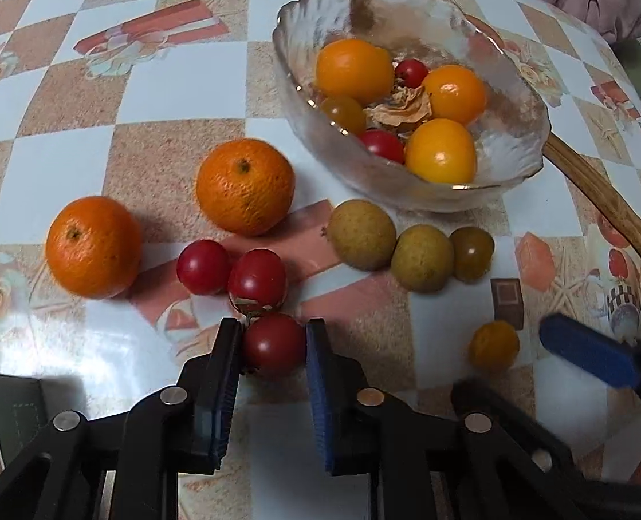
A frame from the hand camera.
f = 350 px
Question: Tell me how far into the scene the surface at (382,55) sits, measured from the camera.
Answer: The camera is 14.4cm from the surface at (382,55).

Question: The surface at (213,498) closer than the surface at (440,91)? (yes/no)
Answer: Yes

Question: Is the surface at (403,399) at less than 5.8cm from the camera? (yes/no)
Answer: No

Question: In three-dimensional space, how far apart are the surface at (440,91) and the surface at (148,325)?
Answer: Roughly 16.3cm.

